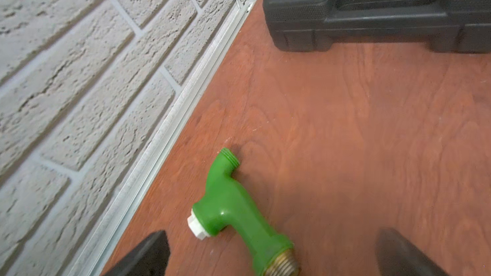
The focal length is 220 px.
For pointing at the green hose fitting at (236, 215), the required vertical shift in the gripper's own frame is down.
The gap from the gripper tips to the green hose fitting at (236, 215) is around 7.5cm.
